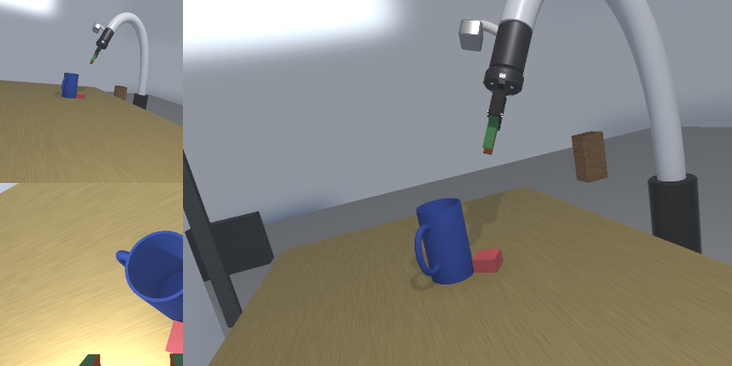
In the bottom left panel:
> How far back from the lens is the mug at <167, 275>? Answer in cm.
I'd estimate 33.9cm.
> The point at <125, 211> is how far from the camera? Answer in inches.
The depth is 16.5in.
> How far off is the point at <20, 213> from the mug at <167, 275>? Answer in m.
I'd say 0.317m.
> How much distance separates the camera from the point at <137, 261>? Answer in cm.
Maybe 27.3cm.
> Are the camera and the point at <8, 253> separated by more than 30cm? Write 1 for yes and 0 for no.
1
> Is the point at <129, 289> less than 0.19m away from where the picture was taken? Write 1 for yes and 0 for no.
0
